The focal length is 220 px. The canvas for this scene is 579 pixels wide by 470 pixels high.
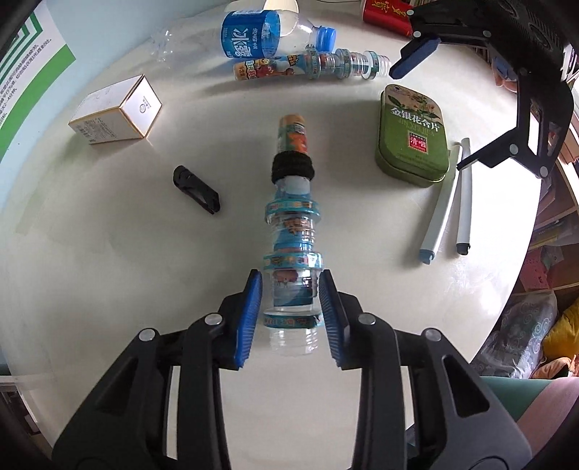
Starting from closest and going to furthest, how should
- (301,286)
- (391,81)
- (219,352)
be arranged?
(219,352) → (301,286) → (391,81)

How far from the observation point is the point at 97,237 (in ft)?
0.453

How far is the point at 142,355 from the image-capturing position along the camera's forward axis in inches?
2.30

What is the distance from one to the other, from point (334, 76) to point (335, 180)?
12.8 centimetres

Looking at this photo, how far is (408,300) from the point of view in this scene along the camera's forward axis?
0.126 meters

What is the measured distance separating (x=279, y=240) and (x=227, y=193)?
0.191ft

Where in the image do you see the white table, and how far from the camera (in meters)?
(108, 270), 0.131 meters

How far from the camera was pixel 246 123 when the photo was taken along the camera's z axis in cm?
16.7

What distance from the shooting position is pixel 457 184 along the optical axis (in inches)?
5.96

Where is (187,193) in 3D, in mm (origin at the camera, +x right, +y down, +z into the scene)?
(-71, -26, 143)

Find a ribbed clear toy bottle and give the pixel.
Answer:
(292, 217)

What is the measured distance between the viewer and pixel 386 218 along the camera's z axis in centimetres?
14.2

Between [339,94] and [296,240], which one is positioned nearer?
[296,240]

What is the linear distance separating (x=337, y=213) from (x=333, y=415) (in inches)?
5.41

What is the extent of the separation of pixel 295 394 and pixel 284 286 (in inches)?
2.97

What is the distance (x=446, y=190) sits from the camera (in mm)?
145

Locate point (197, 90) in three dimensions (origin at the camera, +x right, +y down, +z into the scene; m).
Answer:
(-0.097, -0.147, 0.185)

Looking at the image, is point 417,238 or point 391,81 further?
point 391,81

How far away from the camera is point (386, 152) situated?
0.140 meters
